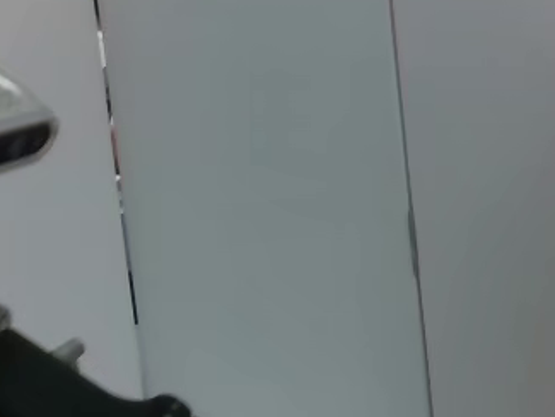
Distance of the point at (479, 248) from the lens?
0.681 m
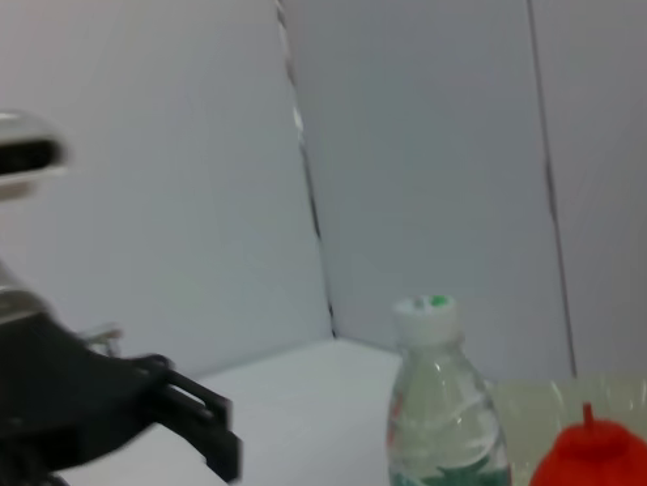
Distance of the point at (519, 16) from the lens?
0.644 m
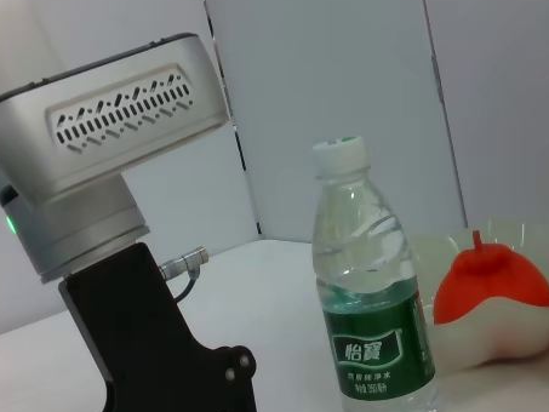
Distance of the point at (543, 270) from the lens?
0.588 m
